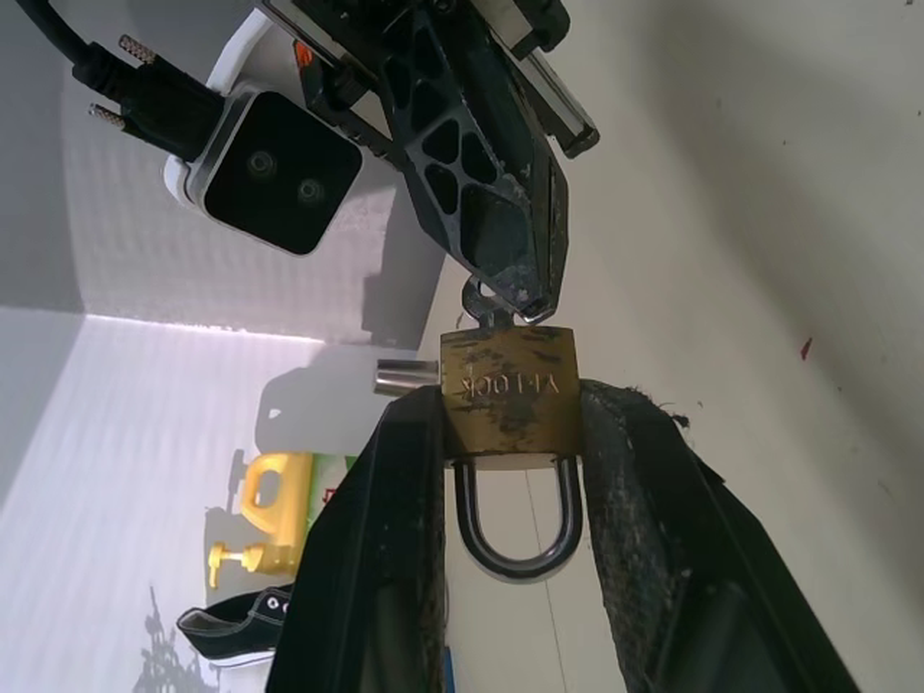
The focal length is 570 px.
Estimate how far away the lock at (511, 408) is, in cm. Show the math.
Real size ≈ 4.9 cm
Opposite edges: (506, 307), (520, 580)
Size in pixels = √((520 − 506)² + (580 − 307)²) = 273 px
Distance from the camera = focal length × real size ÷ size in pixels = 570 × 4.9 ÷ 273 = 10.2 cm
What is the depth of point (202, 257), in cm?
72.4
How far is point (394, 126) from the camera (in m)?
0.112
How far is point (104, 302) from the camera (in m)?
0.763
